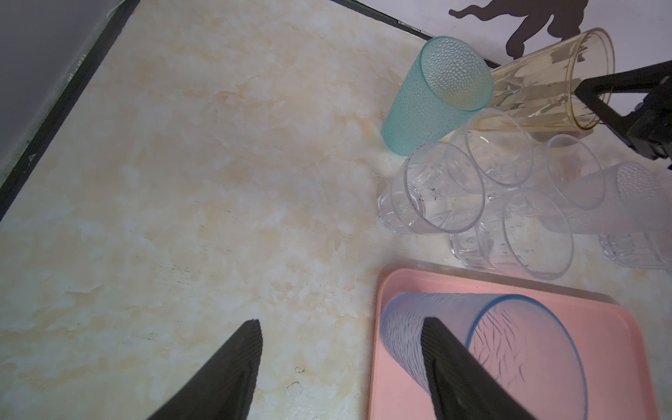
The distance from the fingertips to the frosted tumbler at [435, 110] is 8 in.
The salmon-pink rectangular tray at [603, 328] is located 17 in from the end effector's fingertips.
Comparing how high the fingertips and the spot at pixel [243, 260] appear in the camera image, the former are lower.
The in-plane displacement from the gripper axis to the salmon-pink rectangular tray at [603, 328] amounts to 14 in to the right and 8 in down.
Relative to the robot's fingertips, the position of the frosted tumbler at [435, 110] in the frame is higher.
